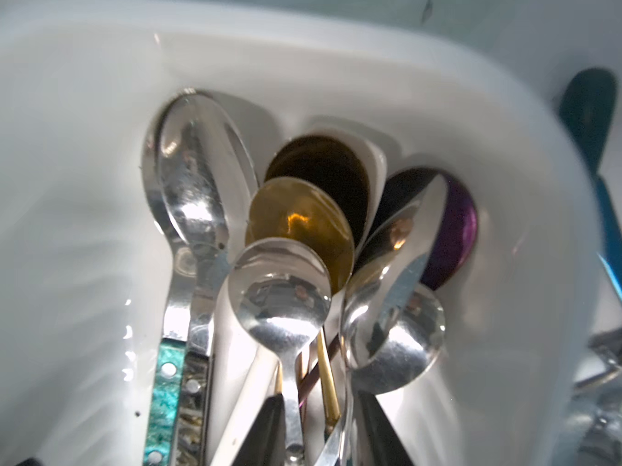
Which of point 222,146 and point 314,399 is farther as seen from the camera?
point 314,399

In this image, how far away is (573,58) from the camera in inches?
4.49

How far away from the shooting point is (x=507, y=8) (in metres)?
0.114

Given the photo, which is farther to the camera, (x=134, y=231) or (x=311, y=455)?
(x=134, y=231)

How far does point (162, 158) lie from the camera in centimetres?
9.8

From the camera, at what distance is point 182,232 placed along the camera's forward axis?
110mm

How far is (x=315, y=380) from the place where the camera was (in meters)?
0.127

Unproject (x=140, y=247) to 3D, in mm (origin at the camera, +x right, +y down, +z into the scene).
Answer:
(-71, 6, 128)

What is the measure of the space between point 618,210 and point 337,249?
4.44 inches

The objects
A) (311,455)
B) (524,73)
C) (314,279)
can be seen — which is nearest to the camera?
(311,455)

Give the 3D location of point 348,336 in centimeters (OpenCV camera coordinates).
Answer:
(1.3, 3.4, 11.1)

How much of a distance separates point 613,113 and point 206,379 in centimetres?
18.8

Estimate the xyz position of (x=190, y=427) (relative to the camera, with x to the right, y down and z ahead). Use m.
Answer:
(-0.054, 0.081, 0.140)

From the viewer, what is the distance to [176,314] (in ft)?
0.430

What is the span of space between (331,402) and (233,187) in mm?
86

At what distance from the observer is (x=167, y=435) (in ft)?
0.464

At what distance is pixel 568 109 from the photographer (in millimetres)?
114

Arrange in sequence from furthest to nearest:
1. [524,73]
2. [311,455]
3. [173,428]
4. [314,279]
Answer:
[173,428] > [524,73] > [314,279] > [311,455]

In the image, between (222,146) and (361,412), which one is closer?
(361,412)

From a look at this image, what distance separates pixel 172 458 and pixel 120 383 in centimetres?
4.0

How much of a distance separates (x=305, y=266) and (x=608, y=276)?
0.125 m

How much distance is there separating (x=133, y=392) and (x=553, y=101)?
0.695ft

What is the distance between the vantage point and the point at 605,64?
0.113 m
